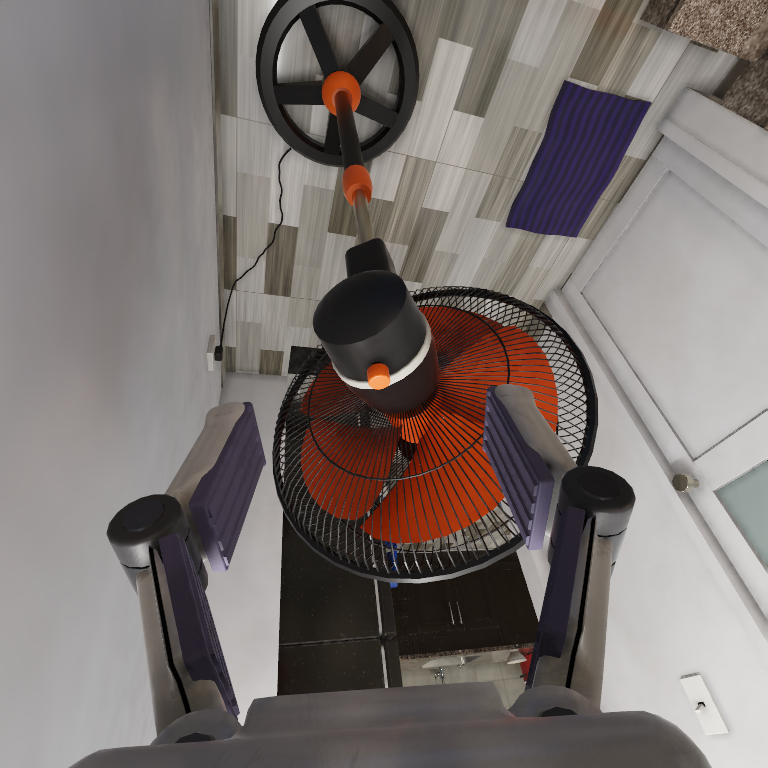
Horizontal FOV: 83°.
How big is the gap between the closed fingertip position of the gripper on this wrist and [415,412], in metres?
0.368

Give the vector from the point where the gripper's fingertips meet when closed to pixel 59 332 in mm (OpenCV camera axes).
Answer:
(-288, -64, 255)

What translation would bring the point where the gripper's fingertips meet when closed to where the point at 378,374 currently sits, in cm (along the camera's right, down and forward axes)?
(-0.2, -2.6, 27.5)

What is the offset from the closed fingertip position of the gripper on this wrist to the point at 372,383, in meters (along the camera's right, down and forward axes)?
(-0.008, -0.018, 0.281)

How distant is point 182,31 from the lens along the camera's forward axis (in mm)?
747

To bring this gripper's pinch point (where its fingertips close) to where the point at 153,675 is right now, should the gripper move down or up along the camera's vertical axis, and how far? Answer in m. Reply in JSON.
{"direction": "down", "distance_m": 0.032}

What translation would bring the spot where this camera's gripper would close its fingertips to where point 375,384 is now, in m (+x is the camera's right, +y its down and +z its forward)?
(-0.005, -0.017, 0.283)

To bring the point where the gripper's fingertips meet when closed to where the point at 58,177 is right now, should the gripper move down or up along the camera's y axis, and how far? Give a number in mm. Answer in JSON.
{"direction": "up", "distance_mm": 192}

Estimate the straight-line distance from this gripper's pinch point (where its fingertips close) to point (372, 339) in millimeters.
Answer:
281

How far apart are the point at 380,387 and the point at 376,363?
0.080 ft

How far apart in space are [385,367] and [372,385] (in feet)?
0.070

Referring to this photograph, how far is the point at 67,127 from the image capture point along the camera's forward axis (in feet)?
1.234

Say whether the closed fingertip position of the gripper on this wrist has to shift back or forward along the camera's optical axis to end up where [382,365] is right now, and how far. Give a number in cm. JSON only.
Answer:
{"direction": "forward", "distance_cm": 28.4}

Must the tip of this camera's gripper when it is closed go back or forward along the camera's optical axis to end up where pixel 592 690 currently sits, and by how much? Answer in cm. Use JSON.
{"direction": "back", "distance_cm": 6.7}

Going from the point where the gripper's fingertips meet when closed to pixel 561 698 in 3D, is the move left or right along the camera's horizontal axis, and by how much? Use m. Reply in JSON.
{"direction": "right", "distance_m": 0.028}

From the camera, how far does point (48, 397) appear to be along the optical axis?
0.379 meters

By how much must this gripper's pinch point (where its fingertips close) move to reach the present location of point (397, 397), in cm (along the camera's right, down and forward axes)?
(1.8, -0.3, 33.8)

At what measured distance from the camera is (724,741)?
3.468ft

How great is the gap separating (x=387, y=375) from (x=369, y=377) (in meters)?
0.017

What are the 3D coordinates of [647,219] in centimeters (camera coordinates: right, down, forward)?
(87.3, -54.5, 144.0)
